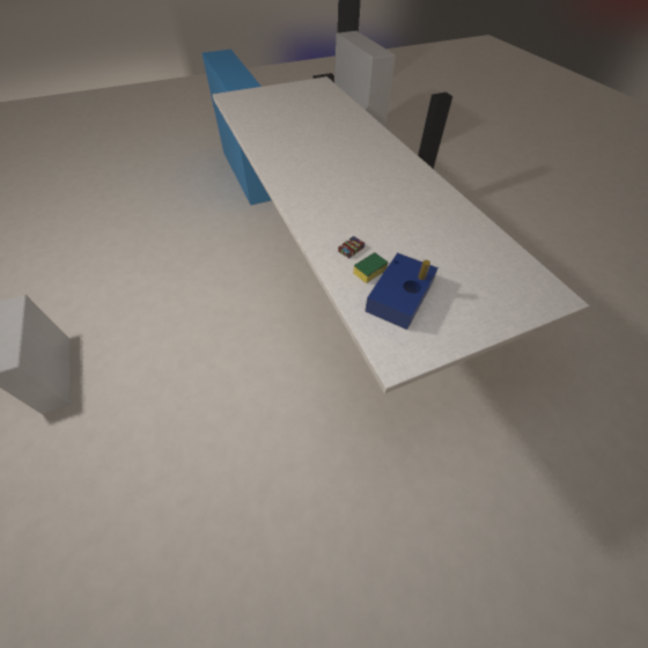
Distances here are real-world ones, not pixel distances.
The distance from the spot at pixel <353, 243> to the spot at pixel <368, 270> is 6 in.
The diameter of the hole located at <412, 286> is 2 in.
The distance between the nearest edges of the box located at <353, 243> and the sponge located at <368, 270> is 2 in.
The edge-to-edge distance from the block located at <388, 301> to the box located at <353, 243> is 5 in.
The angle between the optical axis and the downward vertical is 37°.
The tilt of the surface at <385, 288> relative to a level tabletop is 0°.
